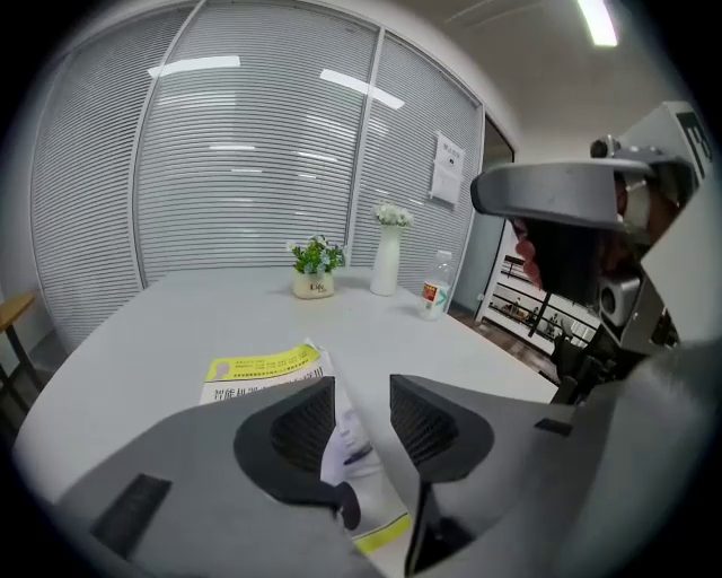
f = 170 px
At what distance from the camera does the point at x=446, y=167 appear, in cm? 101.5cm
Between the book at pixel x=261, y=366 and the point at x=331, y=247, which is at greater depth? The point at x=331, y=247
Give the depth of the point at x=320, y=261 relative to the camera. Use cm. 45.0cm
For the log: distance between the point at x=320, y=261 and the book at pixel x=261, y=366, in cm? 30.1cm
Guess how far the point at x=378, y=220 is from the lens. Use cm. 54.6cm
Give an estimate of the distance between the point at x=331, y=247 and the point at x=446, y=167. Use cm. 117.1cm
